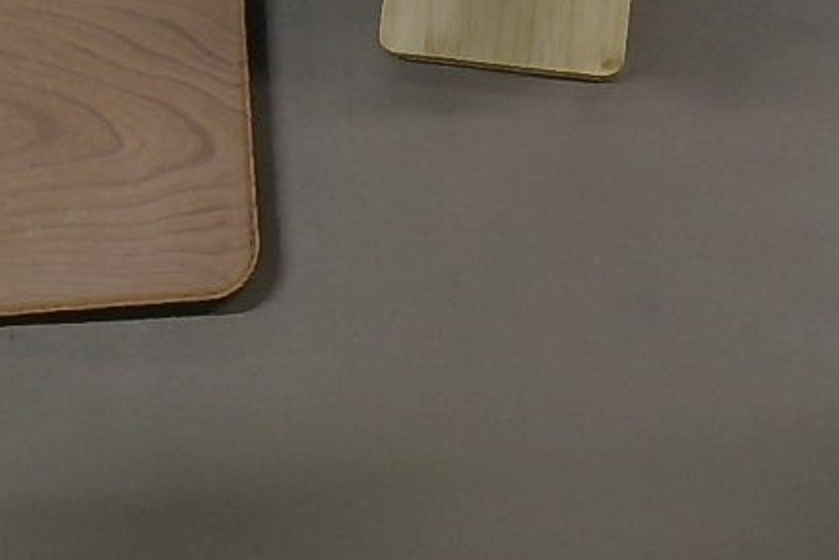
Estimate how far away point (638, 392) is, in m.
0.85
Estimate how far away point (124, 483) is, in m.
0.84
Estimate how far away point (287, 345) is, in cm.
85.2
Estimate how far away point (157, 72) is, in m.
0.86
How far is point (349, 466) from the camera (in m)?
0.85
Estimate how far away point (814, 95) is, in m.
0.87
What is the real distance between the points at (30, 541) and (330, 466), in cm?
19.5
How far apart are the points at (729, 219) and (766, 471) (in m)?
0.17
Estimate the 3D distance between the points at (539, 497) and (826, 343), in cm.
21.0
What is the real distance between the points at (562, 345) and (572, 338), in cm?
0.8
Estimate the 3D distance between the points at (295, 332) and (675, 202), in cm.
26.1
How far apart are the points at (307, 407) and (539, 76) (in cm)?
26.5
